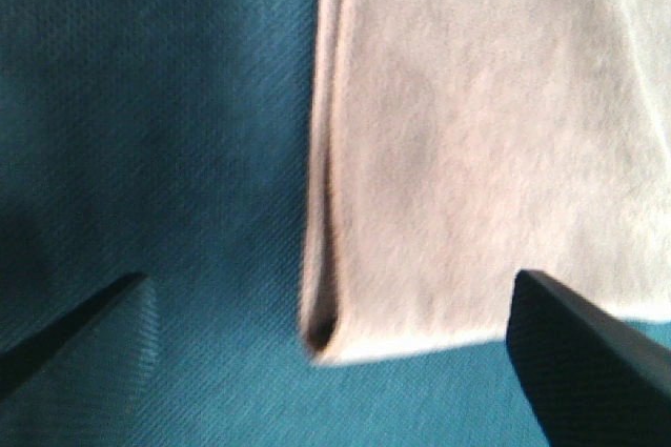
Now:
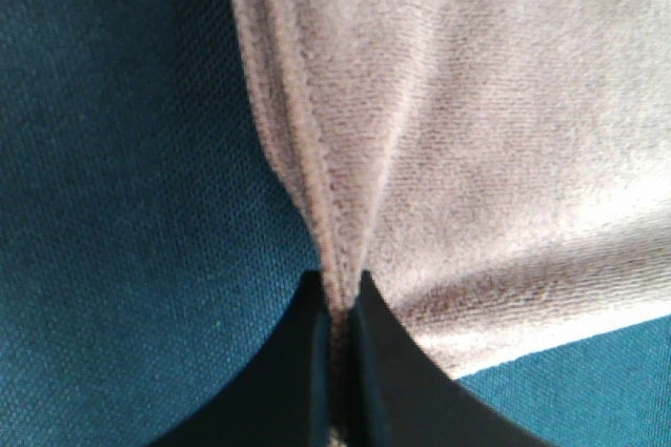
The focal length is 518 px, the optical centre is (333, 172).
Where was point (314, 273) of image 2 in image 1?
on the gripper
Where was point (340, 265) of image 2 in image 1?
moved
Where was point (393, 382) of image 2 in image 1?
on the gripper
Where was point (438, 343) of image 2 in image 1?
out of view
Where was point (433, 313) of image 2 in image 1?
out of view
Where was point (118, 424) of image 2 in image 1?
out of view
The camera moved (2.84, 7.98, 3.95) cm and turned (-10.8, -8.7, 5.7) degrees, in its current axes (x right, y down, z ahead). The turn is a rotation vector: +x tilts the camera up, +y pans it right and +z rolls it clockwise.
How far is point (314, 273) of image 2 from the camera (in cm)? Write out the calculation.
In image 1: it moves with the camera, so can't triangulate
Depth ≈ 11.5 cm
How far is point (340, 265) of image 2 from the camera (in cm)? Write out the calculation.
In image 1: it moved, so can't triangulate
Depth ≈ 11.7 cm
